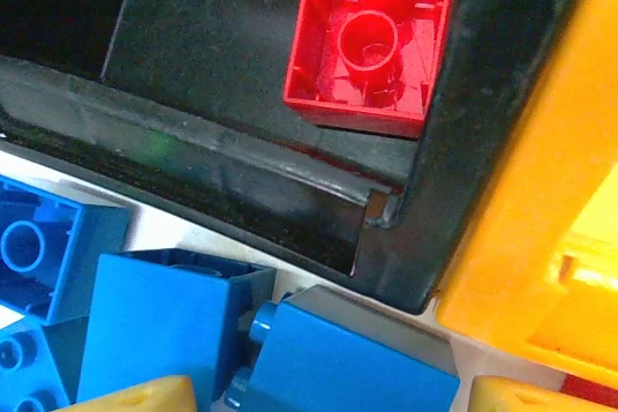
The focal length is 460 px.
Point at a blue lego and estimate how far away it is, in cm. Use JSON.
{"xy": [346, 396], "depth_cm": 8.9}
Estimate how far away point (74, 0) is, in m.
0.12
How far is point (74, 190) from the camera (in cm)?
13.3
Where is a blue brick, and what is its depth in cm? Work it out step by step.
Location: (166, 306)
Edges: (89, 328), (240, 363)
Size in the image = sqrt((240 - 89)^2 + (363 - 328)^2) = 155 px
True size: about 3.4 cm
Depth = focal length * true size / size in the image = 460 * 3.4 / 155 = 10.1 cm
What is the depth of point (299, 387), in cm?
9.0
